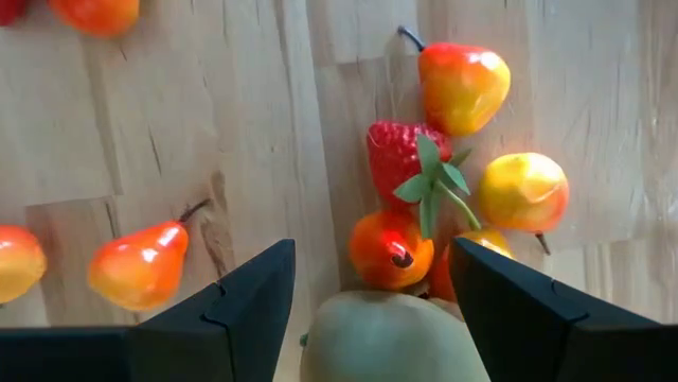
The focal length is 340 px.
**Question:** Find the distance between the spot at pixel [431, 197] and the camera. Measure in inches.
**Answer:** 4.8

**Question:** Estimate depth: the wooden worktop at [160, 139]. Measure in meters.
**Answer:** 0.144

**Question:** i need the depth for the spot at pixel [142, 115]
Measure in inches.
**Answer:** 5.6

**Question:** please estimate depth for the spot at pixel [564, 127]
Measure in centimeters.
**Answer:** 14.1

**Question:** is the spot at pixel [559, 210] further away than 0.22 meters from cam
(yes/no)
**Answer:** no

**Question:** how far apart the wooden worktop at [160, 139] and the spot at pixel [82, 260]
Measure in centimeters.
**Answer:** 6.5

